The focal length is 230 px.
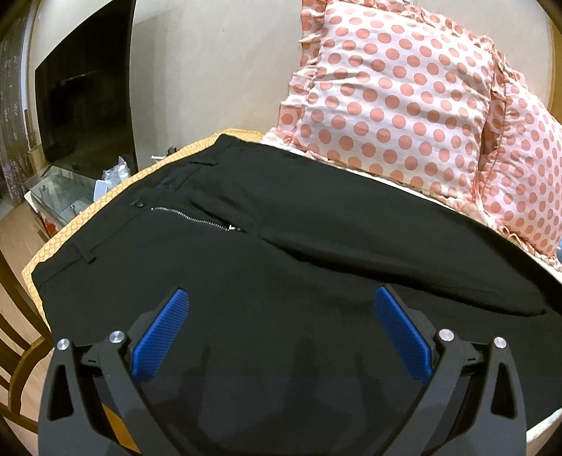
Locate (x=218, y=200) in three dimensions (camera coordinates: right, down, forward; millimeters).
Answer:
(-75, -33, 262)

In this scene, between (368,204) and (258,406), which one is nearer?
(258,406)

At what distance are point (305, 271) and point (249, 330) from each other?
74mm

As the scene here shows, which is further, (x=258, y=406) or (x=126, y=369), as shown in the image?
(x=258, y=406)

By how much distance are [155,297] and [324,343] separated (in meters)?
0.136

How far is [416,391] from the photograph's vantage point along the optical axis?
11.3 cm

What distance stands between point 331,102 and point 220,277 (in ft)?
1.211

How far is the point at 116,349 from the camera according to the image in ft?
0.176

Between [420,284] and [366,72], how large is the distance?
383 mm

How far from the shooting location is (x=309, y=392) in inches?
4.64

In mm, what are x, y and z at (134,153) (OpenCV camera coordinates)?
(-461, -233, 568)

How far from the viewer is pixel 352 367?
0.437ft

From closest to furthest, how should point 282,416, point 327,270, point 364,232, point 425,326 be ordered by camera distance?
point 425,326 < point 282,416 < point 327,270 < point 364,232

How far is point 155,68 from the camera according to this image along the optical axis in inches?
21.10

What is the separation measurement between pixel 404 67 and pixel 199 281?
0.486m

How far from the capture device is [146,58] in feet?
1.686

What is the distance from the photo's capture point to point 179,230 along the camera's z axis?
220mm

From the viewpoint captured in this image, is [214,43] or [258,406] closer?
[258,406]

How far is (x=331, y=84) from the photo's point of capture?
0.364 meters

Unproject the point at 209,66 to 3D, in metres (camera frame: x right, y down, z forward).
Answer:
(-0.208, -0.469, 0.504)

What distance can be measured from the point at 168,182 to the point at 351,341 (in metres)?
0.298

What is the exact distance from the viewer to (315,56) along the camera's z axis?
0.406 meters

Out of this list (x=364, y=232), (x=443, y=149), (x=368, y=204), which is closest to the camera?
(x=364, y=232)
